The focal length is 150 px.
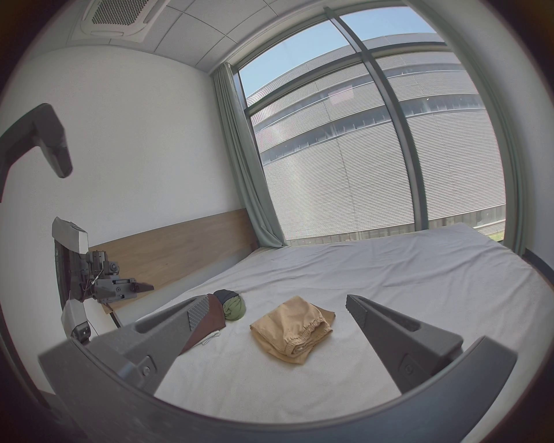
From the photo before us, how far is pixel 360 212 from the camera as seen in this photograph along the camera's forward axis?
3.982 feet

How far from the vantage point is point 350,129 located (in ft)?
3.653

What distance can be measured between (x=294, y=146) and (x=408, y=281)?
55.21 inches

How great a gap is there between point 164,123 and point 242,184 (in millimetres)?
966

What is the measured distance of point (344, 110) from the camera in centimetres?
109.5

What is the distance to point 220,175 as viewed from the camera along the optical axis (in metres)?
1.480

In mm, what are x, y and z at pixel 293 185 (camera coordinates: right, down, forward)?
(167, -360, 1461)

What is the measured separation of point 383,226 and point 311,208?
0.684 metres

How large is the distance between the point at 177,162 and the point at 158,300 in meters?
1.082

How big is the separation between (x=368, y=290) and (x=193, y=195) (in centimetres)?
138.2

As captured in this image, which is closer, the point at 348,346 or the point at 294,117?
the point at 348,346

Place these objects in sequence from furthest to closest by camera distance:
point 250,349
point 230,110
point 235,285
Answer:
point 230,110, point 235,285, point 250,349

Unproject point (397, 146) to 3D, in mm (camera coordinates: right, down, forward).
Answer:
(1025, -639, 960)

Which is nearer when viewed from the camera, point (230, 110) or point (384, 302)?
point (384, 302)

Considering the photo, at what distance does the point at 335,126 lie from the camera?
3.833ft

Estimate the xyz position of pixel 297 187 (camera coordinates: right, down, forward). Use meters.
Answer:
(0.213, -0.344, 1.439)

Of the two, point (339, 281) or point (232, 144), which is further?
point (232, 144)

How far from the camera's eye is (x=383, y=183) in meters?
1.082

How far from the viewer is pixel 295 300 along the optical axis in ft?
1.898

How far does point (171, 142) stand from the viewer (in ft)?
3.435

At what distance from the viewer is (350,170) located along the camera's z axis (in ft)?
3.905

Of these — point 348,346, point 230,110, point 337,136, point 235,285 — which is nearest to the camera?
point 348,346

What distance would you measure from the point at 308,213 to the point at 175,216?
1172 mm
